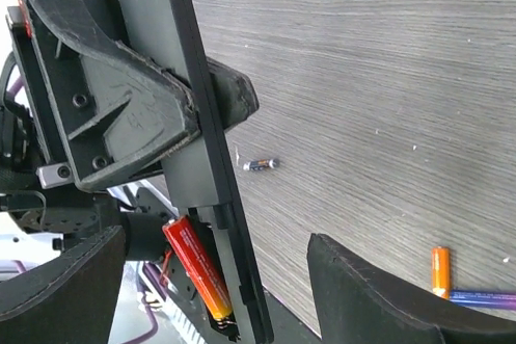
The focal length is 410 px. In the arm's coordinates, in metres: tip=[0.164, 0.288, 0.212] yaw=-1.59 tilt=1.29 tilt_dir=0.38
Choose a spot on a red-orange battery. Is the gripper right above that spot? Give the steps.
Red-orange battery: pixel (197, 271)
Where the gripper would land: (215, 238)
Error right in the picture ≈ -0.011 m
Error up in the picture ≈ -0.011 m
Picture right, in the arm's axes = (cos(yaw), sin(yaw)) = (cos(-1.59), sin(-1.59)) = (-0.019, -1.000)
Picture up, in the arm's axes = (-sin(yaw), cos(yaw)) = (1.000, -0.019)
Move = error right * picture right + error up * picture up = -0.011 * (-0.019, -1.000) + (-0.011) * (1.000, -0.019) = (-0.011, 0.011) m
New position = tip + move = (0.164, 0.288) + (-0.011, 0.011) = (0.153, 0.299) m
Distance to move = sqrt((-0.011)^2 + 0.011^2) = 0.016 m
Lined up (within 0.02 m)? 0.016 < 0.02, so yes
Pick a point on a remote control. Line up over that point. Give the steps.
Remote control: pixel (201, 138)
Where the gripper would land: (215, 238)
Error right in the picture ≈ 0.012 m, ignoring height (the point only appears left of the landing spot because of the viewpoint)
Error up in the picture ≈ 0.032 m
Picture right, in the arm's axes = (cos(yaw), sin(yaw)) = (cos(-1.59), sin(-1.59)) = (-0.019, -1.000)
Picture up, in the arm's axes = (-sin(yaw), cos(yaw)) = (1.000, -0.019)
Move = error right * picture right + error up * picture up = 0.012 * (-0.019, -1.000) + 0.032 * (1.000, -0.019) = (0.032, -0.013) m
New position = tip + move = (0.164, 0.288) + (0.032, -0.013) = (0.196, 0.275) m
Distance to move = sqrt(0.032^2 + (-0.013)^2) = 0.035 m
Lined up before moving (within 0.02 m)? 0.035 >= 0.02, so no
